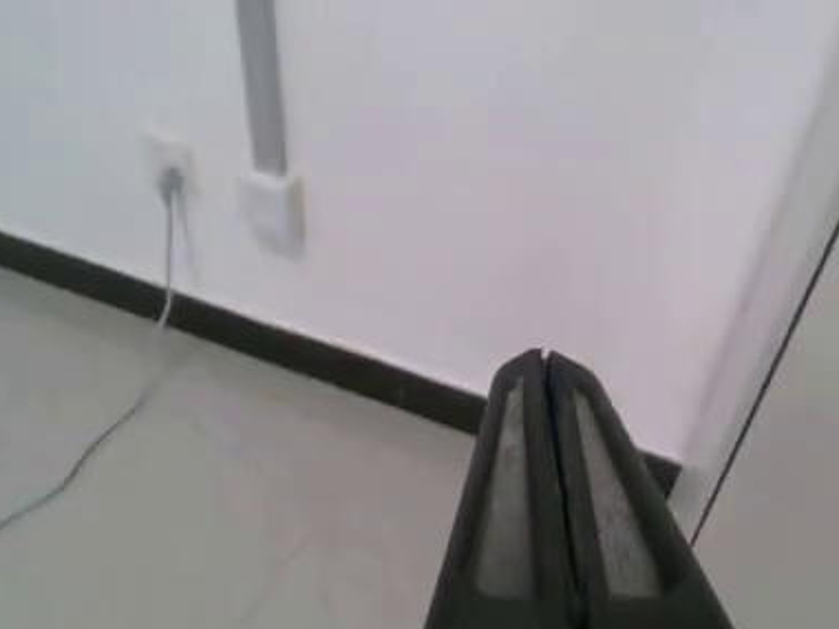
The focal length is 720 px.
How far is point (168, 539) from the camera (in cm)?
74.8
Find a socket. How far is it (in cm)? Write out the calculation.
Position in the image: (270, 190)
Endpoints: (246, 215), (301, 215)
Apparent size = 301 - 246 = 55 px
Physical size ~ 6.1 cm
Depth = focal length * physical size / apparent size = 720 * 6.1 / 55 = 79.9 cm
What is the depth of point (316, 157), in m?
0.722
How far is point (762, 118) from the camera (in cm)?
55.3
